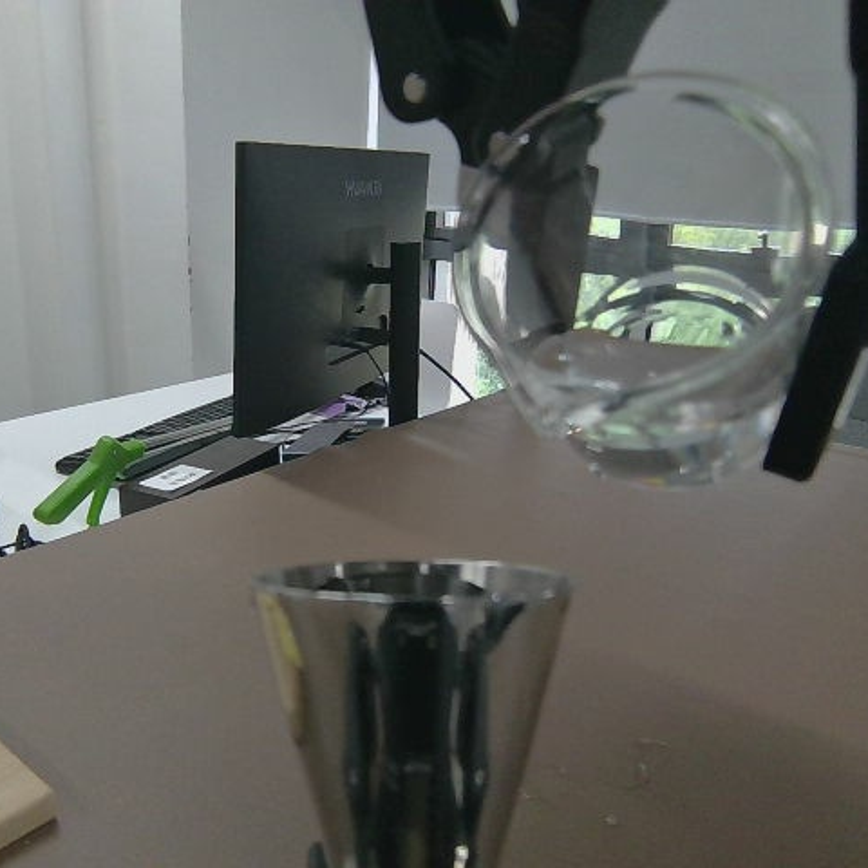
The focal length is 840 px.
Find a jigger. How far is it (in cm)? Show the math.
Pixel: (411, 707)
Edge pixels: (286, 714), (539, 714)
Size in the image = 539 - 286 = 253 px
True size ≈ 4.3 cm
Distance = focal length * true size / size in the image = 840 * 4.3 / 253 = 14.3 cm
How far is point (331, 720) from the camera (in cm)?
13.5
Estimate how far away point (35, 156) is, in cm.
255.4
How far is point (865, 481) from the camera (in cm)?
93.9
